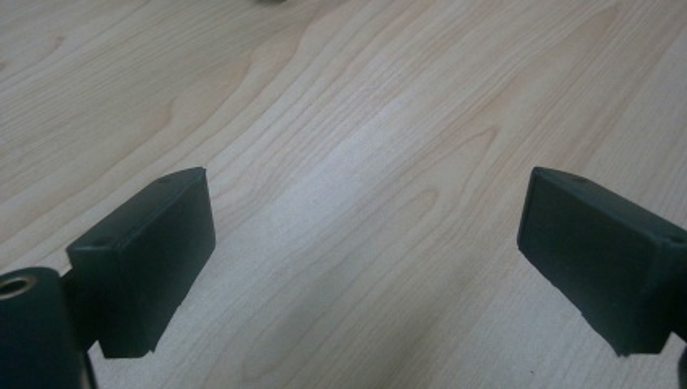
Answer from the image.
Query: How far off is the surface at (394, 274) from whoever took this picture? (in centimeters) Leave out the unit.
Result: 13.3
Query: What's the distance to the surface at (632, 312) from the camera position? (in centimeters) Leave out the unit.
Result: 6.4
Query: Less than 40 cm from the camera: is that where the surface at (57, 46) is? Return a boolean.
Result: True
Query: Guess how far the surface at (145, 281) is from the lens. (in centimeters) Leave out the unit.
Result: 6.6
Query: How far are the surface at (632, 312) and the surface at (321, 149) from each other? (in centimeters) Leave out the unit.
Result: 12.6
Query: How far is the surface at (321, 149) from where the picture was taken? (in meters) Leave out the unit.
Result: 0.165
